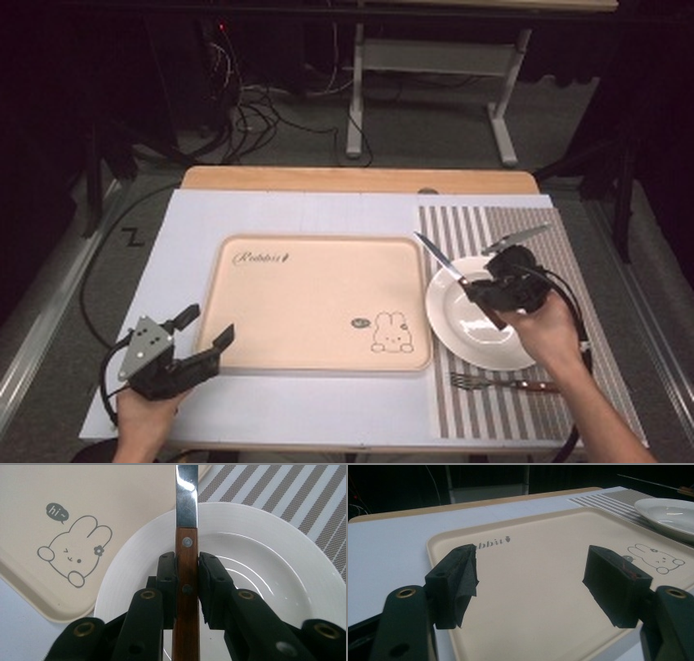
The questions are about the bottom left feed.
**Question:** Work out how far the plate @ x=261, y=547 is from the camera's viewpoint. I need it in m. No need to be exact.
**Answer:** 0.17m

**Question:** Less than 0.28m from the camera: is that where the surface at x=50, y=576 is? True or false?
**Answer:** true

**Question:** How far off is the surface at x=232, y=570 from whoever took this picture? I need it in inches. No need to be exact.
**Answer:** 7in

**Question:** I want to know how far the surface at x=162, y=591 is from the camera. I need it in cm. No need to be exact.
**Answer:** 7cm

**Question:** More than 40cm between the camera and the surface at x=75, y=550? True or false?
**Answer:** false

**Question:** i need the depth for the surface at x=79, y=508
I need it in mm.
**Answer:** 207mm

